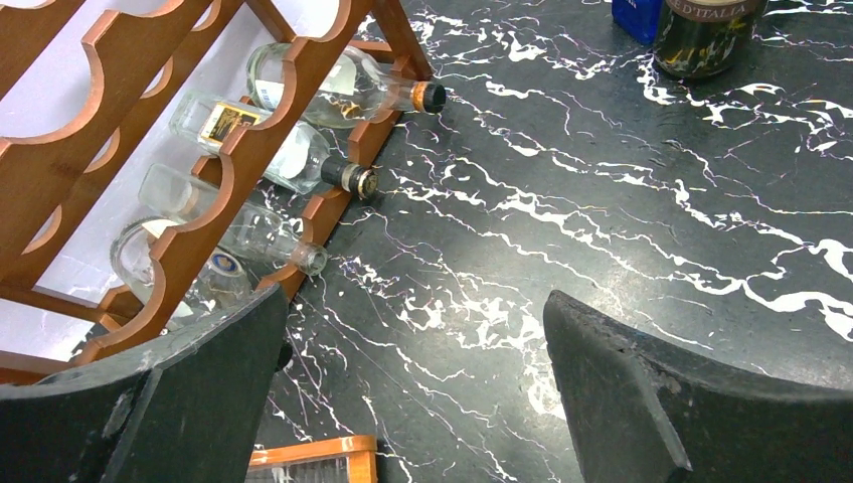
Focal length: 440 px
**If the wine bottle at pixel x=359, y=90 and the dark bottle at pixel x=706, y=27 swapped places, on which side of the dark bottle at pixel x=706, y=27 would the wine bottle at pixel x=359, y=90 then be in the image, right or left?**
right

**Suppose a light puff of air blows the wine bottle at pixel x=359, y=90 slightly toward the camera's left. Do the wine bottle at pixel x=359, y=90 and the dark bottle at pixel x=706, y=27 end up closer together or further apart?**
further apart

